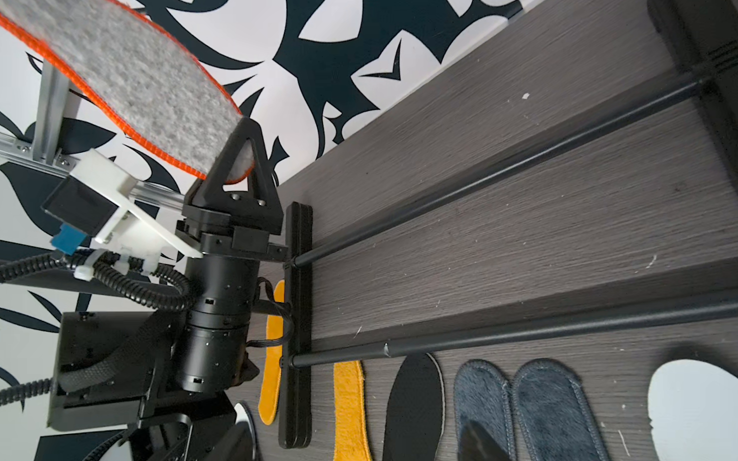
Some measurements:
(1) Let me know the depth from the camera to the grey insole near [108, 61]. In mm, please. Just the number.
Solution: 219
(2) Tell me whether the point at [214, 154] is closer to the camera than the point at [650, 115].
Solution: yes
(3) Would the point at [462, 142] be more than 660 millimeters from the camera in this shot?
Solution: no
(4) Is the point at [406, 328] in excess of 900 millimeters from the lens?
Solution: no
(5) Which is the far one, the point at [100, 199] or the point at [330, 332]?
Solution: point at [330, 332]
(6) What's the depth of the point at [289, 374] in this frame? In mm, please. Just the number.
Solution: 517
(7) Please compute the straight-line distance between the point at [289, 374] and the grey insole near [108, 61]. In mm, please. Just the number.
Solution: 435
